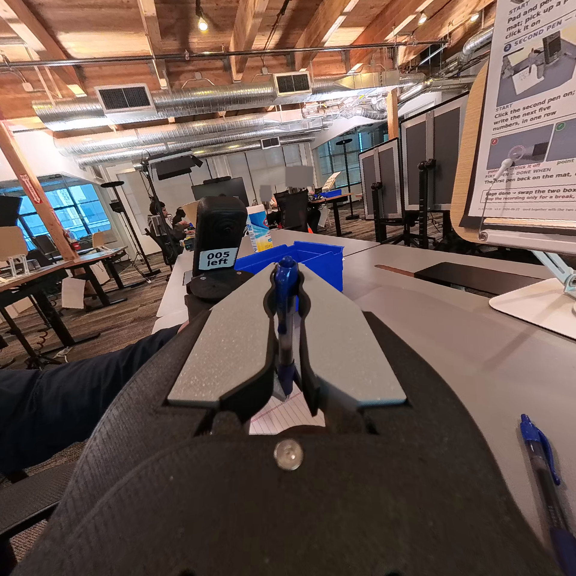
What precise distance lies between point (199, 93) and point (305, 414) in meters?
4.937

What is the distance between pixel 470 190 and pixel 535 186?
79 millimetres

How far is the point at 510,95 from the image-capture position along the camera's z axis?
0.941 feet

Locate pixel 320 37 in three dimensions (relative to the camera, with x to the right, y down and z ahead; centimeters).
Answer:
(49.9, -387.4, 373.9)

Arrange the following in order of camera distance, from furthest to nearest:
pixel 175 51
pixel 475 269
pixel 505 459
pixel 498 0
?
pixel 175 51 → pixel 475 269 → pixel 498 0 → pixel 505 459

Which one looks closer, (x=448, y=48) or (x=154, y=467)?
(x=154, y=467)

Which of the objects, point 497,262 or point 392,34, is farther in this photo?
point 392,34

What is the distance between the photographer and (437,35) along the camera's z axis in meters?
4.196

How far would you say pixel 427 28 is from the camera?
422.8 centimetres

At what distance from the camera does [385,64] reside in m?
4.830

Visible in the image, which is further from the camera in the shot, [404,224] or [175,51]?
[175,51]

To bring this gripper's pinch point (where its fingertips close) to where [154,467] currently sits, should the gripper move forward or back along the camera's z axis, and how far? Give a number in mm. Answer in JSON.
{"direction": "back", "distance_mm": 105}

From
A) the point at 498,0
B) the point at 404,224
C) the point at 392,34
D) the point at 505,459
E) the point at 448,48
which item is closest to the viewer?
the point at 505,459

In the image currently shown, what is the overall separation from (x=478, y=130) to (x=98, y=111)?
487.5 cm

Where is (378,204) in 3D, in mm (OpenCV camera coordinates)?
(422, -390, 1124)

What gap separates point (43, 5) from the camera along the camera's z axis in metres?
2.620

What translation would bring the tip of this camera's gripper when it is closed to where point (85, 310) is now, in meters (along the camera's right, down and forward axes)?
(-3.165, 0.364, 3.627)

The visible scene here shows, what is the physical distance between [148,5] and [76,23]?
117.6cm

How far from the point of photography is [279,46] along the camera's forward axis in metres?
4.241

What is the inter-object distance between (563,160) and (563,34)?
12.0 cm

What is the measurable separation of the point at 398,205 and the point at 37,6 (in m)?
4.460

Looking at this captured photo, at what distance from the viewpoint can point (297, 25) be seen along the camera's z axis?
152.07 inches

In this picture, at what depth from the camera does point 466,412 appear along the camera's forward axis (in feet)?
0.203

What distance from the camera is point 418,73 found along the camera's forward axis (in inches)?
193.48

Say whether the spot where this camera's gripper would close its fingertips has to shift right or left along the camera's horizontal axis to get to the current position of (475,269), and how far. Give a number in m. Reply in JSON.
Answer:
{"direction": "right", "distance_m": 0.397}

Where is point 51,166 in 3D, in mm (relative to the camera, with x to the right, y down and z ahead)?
(-4555, -2334, 4648)

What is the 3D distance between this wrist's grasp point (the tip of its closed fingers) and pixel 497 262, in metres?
0.583
